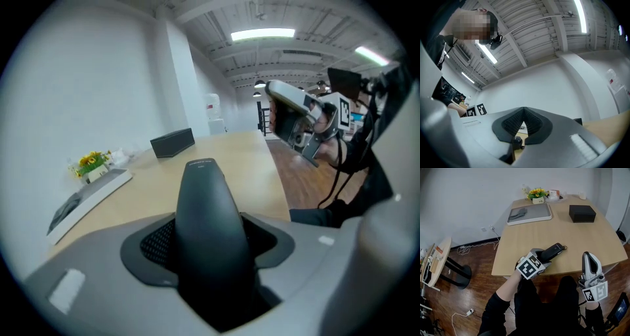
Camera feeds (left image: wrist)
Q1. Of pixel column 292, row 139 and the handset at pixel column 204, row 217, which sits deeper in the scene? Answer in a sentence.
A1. Comparing pixel column 292, row 139 with the handset at pixel column 204, row 217, the object at greater depth is pixel column 292, row 139.

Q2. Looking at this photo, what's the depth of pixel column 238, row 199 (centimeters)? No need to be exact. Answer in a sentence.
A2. From the lens, pixel column 238, row 199 is about 15 cm away.

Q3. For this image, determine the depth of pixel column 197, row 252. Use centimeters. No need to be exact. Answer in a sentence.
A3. Relative to the camera, pixel column 197, row 252 sits at a depth of 7 cm.

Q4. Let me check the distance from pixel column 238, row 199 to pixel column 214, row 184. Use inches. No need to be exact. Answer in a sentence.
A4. Pixel column 214, row 184 lies at a distance from pixel column 238, row 199 of about 2 in.

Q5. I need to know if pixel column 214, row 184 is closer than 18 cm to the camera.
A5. yes

